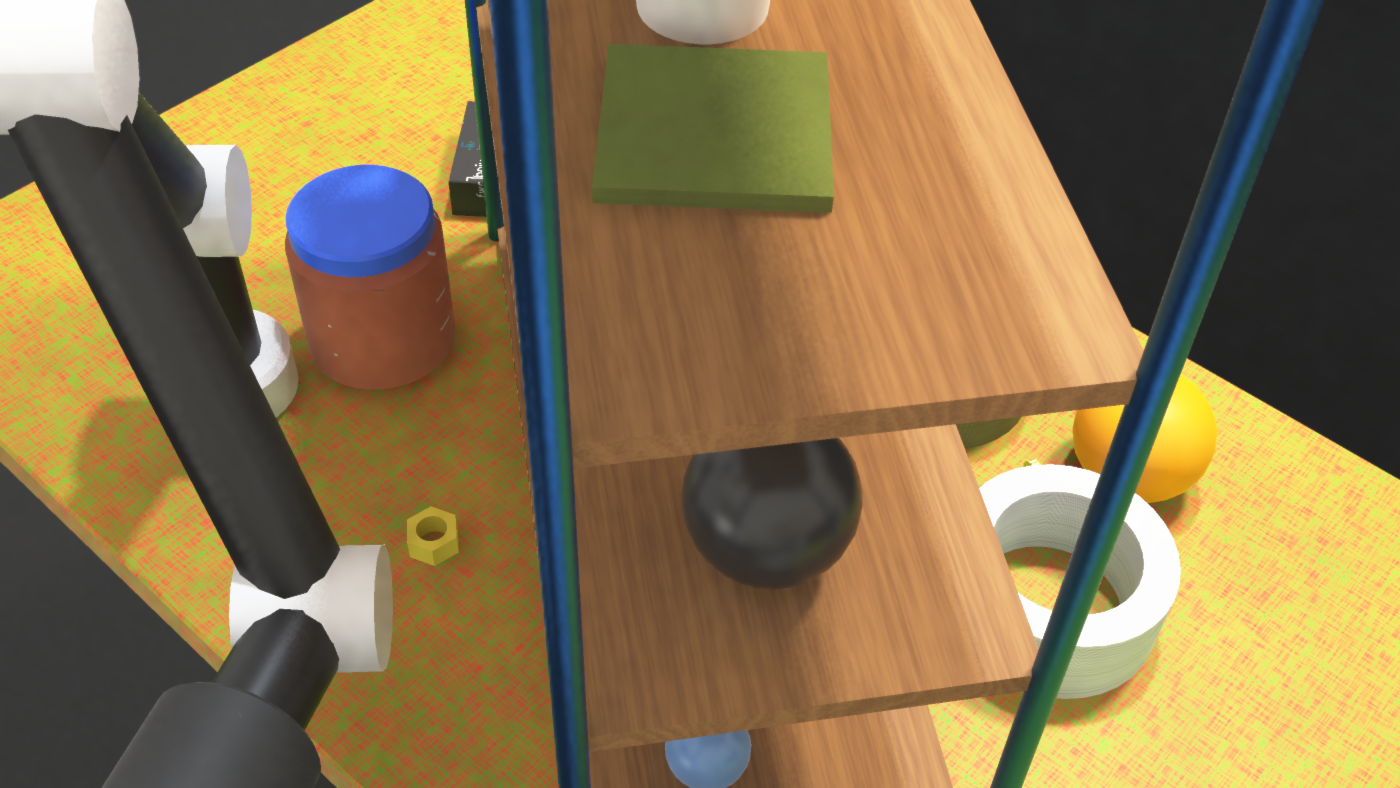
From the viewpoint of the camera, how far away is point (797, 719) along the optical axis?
56.8 cm

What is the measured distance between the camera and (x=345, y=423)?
34.44 inches

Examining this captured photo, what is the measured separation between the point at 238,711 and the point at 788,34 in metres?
0.333

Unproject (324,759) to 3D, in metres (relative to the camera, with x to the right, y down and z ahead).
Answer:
(-0.180, 0.176, 0.740)

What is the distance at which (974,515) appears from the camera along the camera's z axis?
0.623 metres

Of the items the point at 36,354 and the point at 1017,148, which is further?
the point at 36,354

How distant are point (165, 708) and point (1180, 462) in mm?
511

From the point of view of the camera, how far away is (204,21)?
2518 mm

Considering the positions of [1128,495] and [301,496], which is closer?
[1128,495]

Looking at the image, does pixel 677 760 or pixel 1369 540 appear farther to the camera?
pixel 1369 540

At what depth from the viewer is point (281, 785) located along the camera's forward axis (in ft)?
1.958

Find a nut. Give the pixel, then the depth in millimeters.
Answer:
(432,524), 821 millimeters

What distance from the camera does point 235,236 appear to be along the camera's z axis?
774 mm

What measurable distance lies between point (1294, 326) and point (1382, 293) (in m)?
0.090

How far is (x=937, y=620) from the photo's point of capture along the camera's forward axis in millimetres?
589

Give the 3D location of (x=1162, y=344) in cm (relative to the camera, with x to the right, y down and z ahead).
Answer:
(13.1, -1.4, 43.5)

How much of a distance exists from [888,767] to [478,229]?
0.447 m

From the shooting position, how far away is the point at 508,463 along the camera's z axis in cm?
85.9
